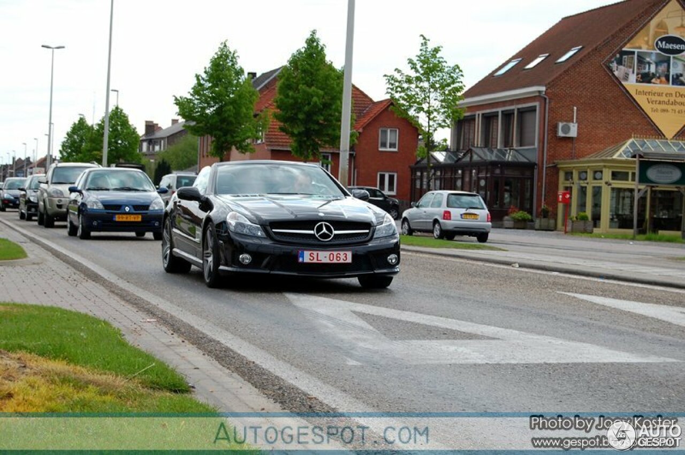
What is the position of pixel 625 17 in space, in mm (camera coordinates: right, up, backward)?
(15413, 11410, -56188)

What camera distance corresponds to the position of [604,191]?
49.2 meters

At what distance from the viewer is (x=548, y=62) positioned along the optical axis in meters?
58.2

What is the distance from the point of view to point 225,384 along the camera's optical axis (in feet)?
20.0

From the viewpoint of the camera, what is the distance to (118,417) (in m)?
4.84

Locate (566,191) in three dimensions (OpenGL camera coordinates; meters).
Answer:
(10.66, 1.71, -49.16)

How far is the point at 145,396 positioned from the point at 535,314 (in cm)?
544

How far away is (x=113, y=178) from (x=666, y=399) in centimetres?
2078

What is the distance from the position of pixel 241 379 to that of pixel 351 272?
5.32 metres

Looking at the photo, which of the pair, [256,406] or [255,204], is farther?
[255,204]

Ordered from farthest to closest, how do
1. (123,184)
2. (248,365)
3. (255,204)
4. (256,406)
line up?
(123,184) > (255,204) > (248,365) > (256,406)

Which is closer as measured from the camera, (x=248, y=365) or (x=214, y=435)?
(x=214, y=435)

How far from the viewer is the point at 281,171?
44.2 ft

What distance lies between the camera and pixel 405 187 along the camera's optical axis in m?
72.4

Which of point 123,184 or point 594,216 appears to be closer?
point 123,184

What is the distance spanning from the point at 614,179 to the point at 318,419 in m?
46.1

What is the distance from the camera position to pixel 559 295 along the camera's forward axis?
1202 centimetres

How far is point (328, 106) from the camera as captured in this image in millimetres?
55625

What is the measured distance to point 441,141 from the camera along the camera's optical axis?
58031mm

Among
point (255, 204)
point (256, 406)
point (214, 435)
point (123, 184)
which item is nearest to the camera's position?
point (214, 435)

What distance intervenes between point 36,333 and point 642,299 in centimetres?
714

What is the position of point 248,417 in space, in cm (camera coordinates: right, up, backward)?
(-47, -95, -517)

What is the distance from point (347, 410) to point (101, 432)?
153 cm
